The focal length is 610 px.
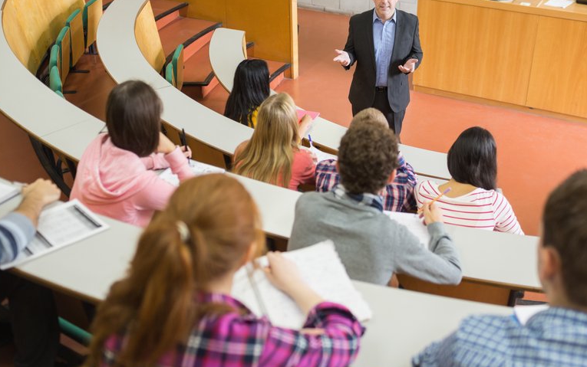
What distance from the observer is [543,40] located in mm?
5630

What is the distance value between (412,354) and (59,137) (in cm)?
221

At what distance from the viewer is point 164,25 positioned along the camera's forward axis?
670 cm

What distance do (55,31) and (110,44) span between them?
1.28 metres

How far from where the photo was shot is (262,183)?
2.61 metres

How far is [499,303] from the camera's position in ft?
7.86

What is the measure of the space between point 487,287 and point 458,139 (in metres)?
0.77

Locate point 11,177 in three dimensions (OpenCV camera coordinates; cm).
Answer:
(-187, -4, 414)

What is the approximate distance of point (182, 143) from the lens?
382cm

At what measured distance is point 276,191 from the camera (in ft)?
8.39

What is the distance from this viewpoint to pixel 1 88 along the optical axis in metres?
3.43

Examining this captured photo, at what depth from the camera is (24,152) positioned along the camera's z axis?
14.7 feet

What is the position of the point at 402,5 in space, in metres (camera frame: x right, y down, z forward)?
(1.46, -2.38, 8.10)

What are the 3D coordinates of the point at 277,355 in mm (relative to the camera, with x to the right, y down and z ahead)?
(-32, 345, 1238)

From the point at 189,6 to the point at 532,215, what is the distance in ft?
14.8

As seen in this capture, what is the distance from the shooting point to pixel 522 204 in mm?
4490

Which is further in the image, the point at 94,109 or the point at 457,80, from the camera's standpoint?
the point at 457,80

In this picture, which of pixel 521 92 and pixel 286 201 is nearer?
pixel 286 201

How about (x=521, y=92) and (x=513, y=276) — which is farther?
(x=521, y=92)

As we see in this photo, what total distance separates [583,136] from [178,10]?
4.45 meters

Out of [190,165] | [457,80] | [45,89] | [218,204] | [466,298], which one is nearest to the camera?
[218,204]

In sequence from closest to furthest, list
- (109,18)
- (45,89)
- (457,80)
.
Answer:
(45,89), (109,18), (457,80)

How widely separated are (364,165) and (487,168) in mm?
1162
